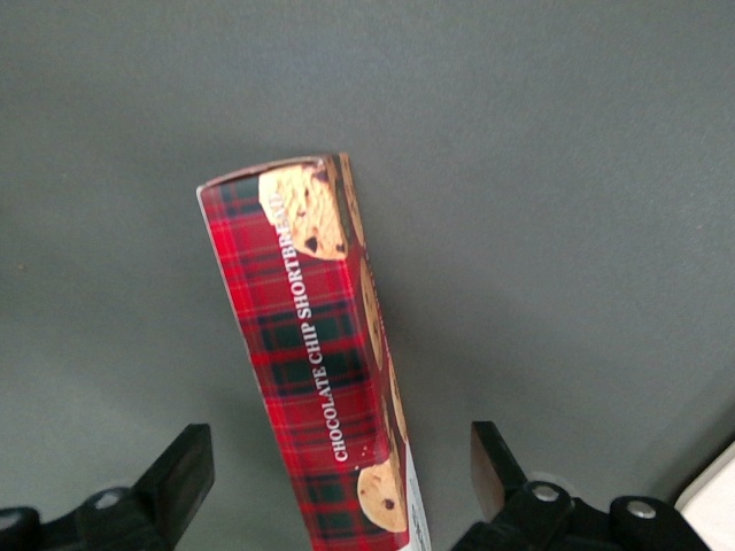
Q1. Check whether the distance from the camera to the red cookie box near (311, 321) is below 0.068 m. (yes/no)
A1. No

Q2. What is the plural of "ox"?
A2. Oxen

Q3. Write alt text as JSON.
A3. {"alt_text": "Red tartan chocolate chip shortbread box on a grey surface between two black gripper fingers"}

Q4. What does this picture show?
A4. A red tartan box of chocolate chip shortbread lies on a plain grey surface, with black gripper fingers at the bottom of the view.

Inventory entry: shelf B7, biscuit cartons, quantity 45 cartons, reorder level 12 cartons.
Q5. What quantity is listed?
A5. The listed quantity is 45 cartons.

